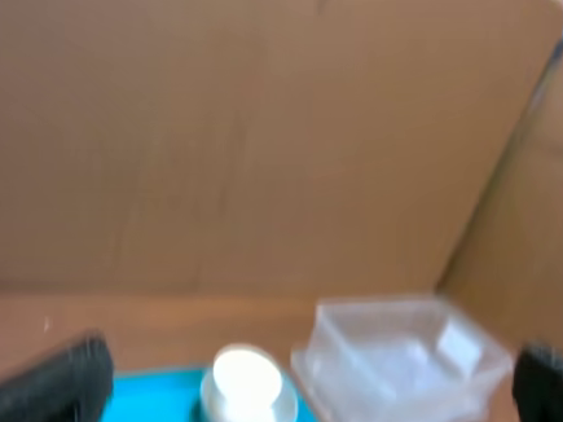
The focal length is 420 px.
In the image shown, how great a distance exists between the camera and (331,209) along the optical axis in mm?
821

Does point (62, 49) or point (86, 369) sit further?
point (62, 49)

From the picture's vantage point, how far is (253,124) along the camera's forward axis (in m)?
0.669

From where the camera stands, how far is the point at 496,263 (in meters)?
1.024

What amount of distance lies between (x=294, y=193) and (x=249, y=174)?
101mm

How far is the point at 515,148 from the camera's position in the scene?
1.003 m

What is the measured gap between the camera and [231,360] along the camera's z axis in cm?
49.0

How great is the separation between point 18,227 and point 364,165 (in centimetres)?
56.9

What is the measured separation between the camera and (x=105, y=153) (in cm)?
59.4

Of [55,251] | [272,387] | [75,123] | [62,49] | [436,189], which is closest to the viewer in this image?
[272,387]

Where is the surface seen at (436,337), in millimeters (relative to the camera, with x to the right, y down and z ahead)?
(303, 246, 797)

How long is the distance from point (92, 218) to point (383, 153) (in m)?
0.525

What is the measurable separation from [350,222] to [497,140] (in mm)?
428

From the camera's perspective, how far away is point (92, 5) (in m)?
0.511

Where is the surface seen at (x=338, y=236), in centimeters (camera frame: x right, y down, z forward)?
(11.9, 5.2, 86.3)

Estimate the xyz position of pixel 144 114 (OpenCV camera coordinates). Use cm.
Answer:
(-18.7, -13.3, 59.2)

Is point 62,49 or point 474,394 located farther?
point 474,394

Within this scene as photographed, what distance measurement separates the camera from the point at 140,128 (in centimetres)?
59.8

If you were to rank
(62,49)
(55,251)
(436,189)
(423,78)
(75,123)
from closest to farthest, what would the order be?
(62,49) → (75,123) → (55,251) → (423,78) → (436,189)

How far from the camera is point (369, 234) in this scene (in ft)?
2.959

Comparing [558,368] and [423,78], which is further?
[423,78]

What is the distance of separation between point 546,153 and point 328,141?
1.910ft

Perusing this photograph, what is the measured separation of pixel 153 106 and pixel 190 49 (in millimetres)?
93
